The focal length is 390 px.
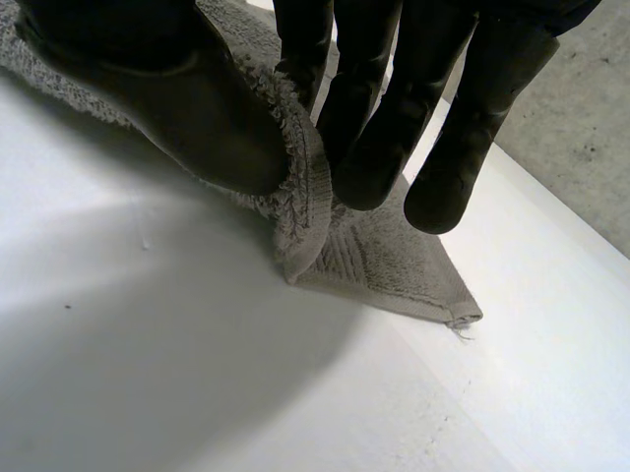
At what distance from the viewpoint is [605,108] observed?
0.53m

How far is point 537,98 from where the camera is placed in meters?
0.58

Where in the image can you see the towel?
(383, 262)

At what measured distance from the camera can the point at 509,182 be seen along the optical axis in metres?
0.51

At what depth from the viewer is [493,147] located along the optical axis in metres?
0.60

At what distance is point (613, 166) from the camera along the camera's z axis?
536mm

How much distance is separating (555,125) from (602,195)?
0.396ft

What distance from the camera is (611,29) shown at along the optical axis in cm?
51.1

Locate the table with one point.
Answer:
(196, 373)

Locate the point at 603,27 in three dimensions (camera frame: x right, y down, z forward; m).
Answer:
(0.392, -0.276, 0.515)

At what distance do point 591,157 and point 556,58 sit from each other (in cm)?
15.1

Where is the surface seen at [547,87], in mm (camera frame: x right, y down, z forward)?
(348, -215, 565)

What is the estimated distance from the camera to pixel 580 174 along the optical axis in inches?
22.11

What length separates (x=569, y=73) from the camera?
1.793 feet
